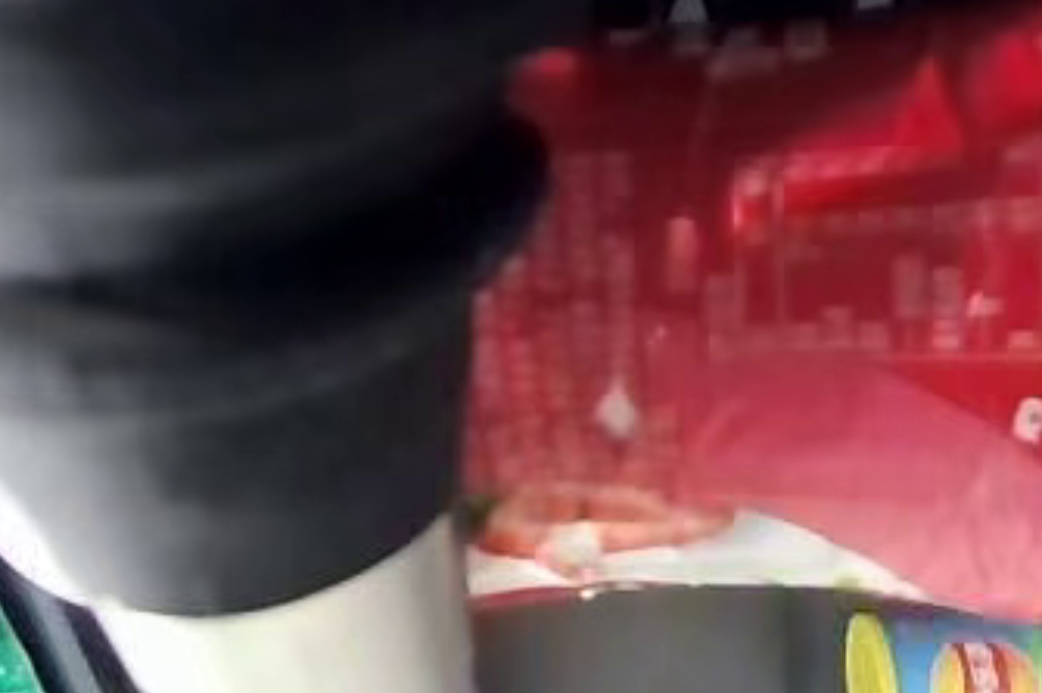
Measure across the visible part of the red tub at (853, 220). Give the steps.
Physical size ~ 4.6 cm
Edge pixels: (825, 536), (872, 19)
Size in pixels = sqrt((872 - 825)**2 + (536 - 19)**2) = 519 px
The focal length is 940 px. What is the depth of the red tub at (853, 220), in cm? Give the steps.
Distance from the camera = focal length * physical size / size in pixels = 940 * 4.6 / 519 = 8.3 cm
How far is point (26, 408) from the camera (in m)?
0.066
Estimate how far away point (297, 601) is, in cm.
8.0
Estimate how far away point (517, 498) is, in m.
0.094
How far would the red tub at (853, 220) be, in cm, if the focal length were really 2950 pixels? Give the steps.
Distance from the camera = focal length * physical size / size in pixels = 2950 * 4.6 / 519 = 26.1 cm
